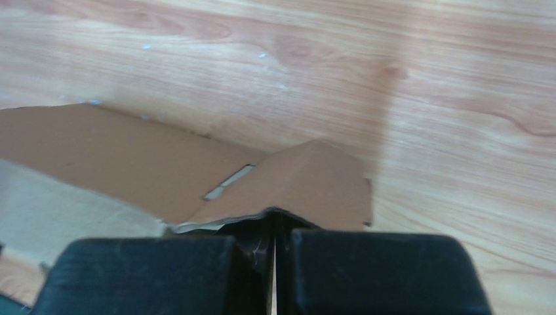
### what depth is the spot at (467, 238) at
about 5.3 inches

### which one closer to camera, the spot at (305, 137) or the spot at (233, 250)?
the spot at (233, 250)

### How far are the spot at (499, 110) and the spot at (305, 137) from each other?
about 3.3 inches

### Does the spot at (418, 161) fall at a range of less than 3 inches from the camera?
no

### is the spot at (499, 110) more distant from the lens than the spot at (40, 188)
yes

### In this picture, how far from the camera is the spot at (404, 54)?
about 4.8 inches

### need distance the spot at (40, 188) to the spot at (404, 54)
about 5.8 inches

